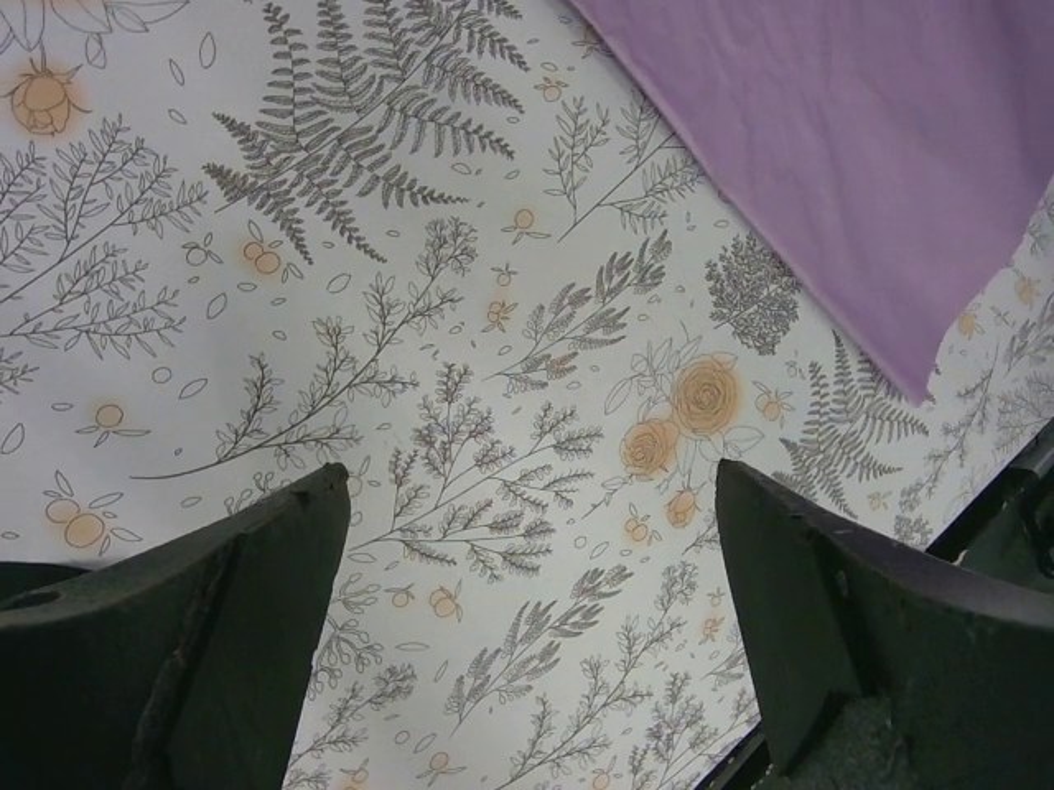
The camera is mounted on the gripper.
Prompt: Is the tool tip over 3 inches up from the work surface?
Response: yes

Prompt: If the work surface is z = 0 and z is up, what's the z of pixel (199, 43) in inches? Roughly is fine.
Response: 0

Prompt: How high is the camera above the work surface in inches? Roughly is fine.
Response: 11

